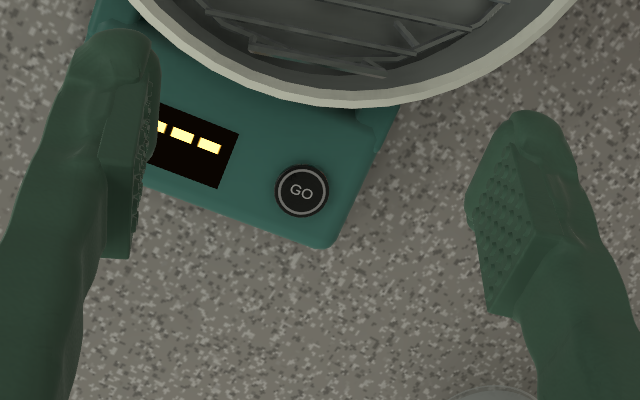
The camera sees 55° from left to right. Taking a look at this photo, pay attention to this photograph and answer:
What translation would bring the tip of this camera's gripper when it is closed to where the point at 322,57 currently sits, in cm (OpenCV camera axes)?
(0.0, -2.7, 4.5)

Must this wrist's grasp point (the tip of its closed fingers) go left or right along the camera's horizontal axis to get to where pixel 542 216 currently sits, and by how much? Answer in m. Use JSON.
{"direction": "right", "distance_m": 0.038}

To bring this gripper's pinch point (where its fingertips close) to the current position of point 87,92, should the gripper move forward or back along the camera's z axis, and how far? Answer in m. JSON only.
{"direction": "back", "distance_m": 0.026}

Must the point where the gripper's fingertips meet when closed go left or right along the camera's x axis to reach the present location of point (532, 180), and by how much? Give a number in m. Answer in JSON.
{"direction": "right", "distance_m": 0.040}

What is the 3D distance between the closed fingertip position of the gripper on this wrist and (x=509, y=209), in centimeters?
4.2

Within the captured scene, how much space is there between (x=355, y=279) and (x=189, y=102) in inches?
5.09

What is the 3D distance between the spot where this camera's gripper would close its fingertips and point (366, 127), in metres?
0.107

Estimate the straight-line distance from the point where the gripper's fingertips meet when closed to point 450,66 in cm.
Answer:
10.0

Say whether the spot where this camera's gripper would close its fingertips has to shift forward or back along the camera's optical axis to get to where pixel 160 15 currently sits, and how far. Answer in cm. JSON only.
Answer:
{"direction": "forward", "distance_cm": 6.0}

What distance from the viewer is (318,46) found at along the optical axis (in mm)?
244

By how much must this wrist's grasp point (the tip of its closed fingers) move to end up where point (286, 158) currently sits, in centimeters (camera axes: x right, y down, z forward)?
(-1.4, -0.2, 10.5)

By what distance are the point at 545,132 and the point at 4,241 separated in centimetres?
10.1

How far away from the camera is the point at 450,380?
13.14 inches

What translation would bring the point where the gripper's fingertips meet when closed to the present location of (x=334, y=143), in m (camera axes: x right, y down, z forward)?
(0.005, -0.008, 0.105)

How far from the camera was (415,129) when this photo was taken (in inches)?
11.32

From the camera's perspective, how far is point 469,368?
1.091 feet

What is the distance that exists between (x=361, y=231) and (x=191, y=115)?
4.31 inches

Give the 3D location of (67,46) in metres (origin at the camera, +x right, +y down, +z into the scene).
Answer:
(-0.108, -0.066, 0.262)

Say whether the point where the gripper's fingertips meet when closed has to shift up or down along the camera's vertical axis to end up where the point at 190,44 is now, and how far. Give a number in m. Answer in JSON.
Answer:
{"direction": "up", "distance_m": 0.036}

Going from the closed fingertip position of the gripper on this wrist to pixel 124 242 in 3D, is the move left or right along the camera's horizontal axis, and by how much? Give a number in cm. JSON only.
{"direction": "left", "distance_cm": 3.4}
